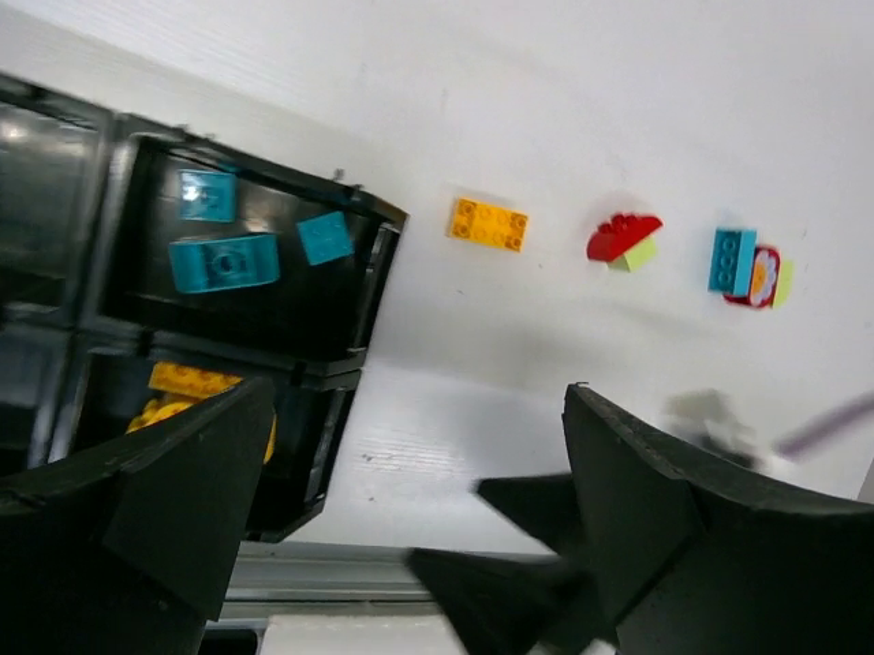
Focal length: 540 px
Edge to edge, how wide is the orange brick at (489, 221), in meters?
0.032 m
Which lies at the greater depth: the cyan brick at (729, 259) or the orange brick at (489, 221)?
the cyan brick
